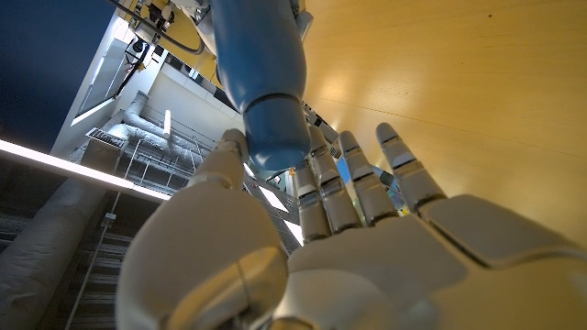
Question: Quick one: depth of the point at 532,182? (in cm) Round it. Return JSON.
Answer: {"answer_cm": 49}

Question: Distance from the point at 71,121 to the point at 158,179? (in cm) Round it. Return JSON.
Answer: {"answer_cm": 187}

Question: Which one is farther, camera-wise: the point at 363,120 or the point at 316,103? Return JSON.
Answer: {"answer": "point at 316,103"}

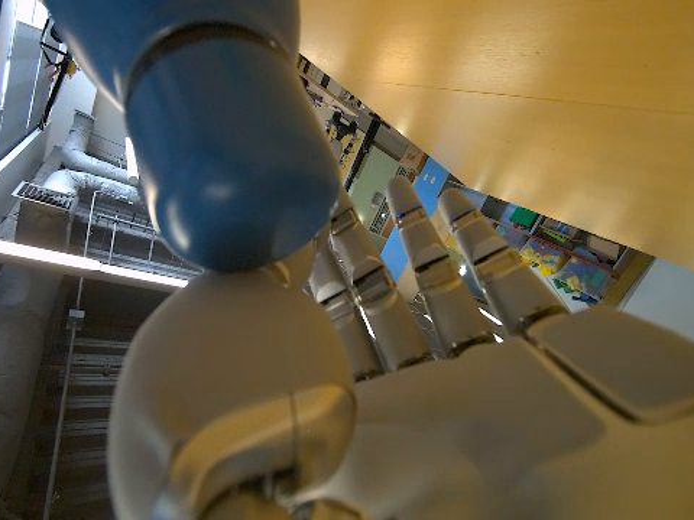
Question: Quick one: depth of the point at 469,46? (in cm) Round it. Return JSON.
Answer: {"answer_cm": 53}

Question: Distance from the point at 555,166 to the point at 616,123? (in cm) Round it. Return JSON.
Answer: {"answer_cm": 28}

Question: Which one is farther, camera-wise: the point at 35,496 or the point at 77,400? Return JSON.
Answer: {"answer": "point at 77,400"}

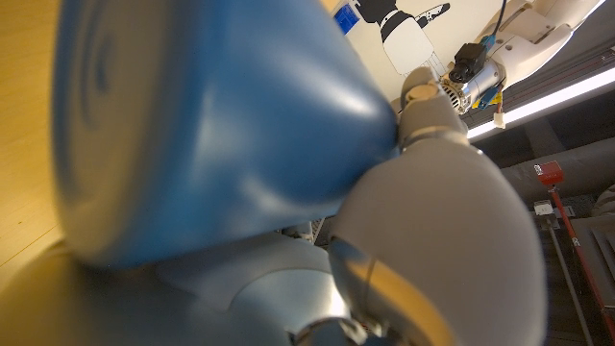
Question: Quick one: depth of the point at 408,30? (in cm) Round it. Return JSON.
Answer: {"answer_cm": 332}

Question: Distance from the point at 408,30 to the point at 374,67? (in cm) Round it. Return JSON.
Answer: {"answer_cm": 67}

